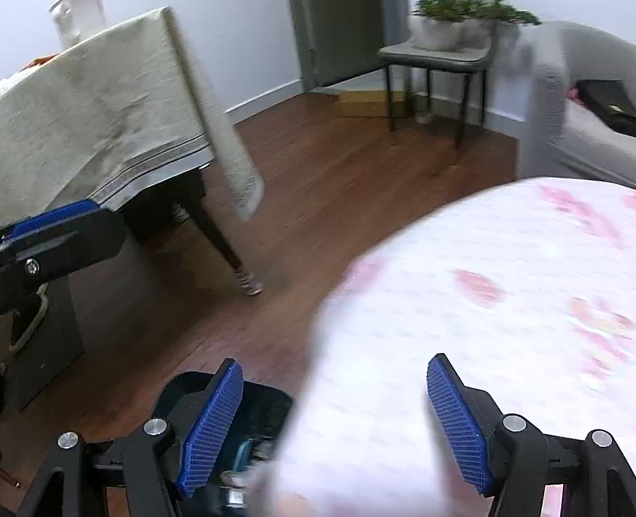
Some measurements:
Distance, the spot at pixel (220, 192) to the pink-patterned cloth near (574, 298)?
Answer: 131.1 cm.
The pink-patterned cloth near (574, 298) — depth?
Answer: 14.5 cm.
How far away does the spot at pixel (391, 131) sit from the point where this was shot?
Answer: 134.4 cm.
